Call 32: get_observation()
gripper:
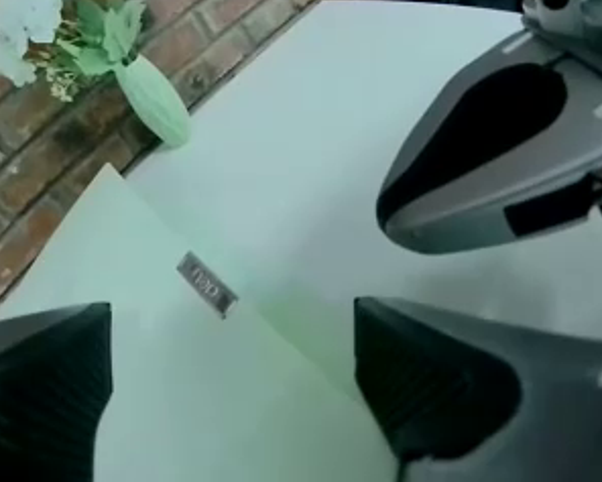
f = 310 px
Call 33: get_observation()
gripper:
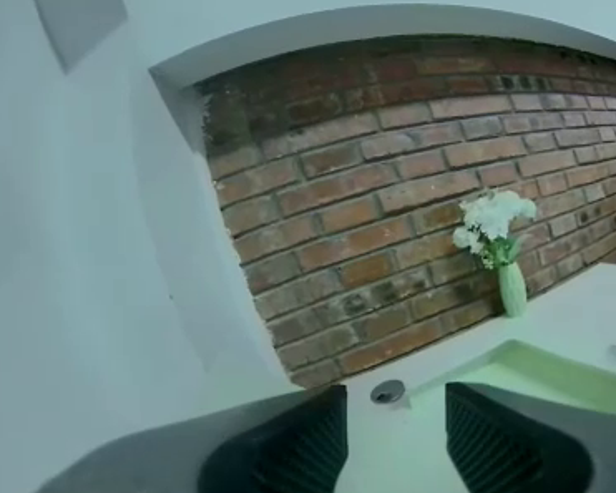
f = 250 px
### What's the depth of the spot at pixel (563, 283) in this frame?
41.9 centimeters

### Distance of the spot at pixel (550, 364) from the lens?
20.8 centimeters

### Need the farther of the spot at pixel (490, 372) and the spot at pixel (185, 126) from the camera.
The spot at pixel (185, 126)

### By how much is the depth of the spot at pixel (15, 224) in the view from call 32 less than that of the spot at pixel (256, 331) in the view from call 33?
20.5 centimeters

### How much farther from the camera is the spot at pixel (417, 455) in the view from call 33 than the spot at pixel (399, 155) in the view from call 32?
9.0 centimeters

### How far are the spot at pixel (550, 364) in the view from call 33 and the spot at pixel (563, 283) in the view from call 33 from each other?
40.1 centimeters

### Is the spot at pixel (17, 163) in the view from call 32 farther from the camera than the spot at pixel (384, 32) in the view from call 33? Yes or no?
No

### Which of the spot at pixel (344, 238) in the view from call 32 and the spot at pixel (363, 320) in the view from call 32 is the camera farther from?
The spot at pixel (344, 238) in the view from call 32

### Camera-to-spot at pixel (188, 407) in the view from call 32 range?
21.5 centimeters

